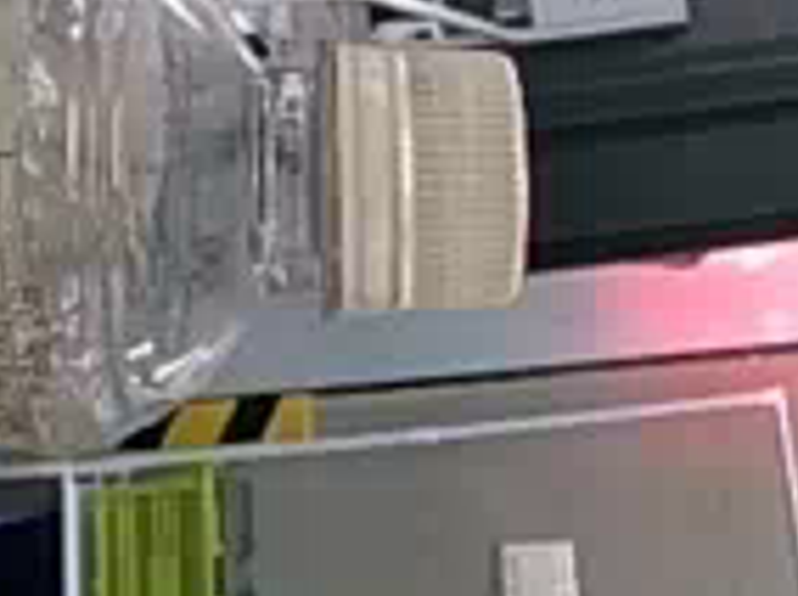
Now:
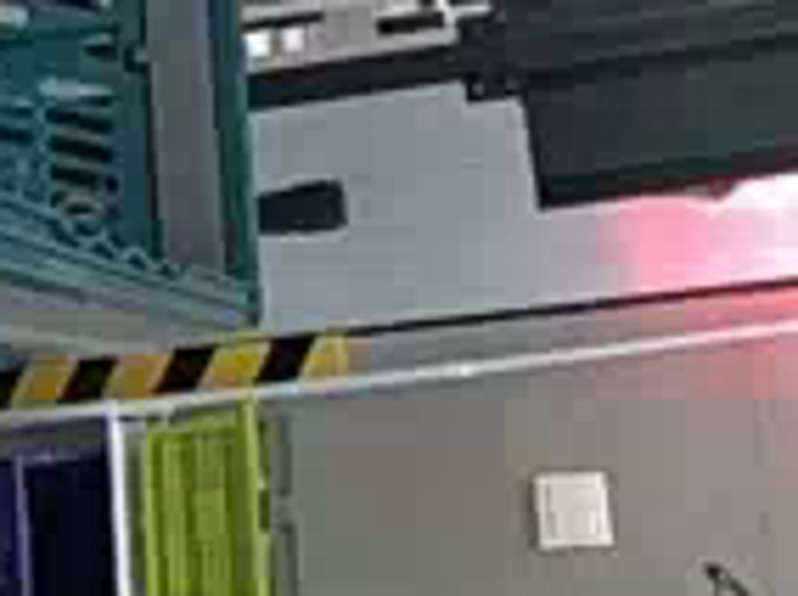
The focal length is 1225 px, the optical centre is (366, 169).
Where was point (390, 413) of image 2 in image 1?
[357, 477]
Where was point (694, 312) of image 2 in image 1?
[668, 380]
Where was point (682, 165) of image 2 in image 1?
[648, 236]
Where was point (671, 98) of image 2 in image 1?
[636, 167]
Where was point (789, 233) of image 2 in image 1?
[767, 301]
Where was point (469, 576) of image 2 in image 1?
out of view
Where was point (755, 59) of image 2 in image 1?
[722, 129]
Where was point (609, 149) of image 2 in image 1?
[573, 217]
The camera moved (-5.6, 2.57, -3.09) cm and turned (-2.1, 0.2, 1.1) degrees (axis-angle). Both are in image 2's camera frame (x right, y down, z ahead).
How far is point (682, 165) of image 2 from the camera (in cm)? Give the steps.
In image 1: (648, 236)
Lens distortion: small
Without the rotation = (648, 236) rotated by (2.1, -0.2, -1.1) degrees = (644, 186)
Disparity in x = 644 - 682 = -38 px
Pixels from centre = 644 - 366 = 278 px
Depth = (focal length * move right - pixels from centre * move ahead) / disparity = (1225 * (-5.6) - 278 * (-3.09)) / (-38) = (-6860 - (-859.02)) / (-38) = -6000.98 / (-38) = 157.9 cm
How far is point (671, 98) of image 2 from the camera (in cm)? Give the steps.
In image 1: (636, 167)
Lens distortion: small
Without the rotation = (636, 167) rotated by (2.1, -0.2, -1.1) degrees = (631, 117)
Disparity in x = 631 - 671 = -40 px
Pixels from centre = 631 - 366 = 265 px
Depth = (focal length * move right - pixels from centre * move ahead) / disparity = (1225 * (-5.6) - 265 * (-3.09)) / (-40) = (-6860 - (-818.85)) / (-40) = -6041.15 / (-40) = 151.0 cm
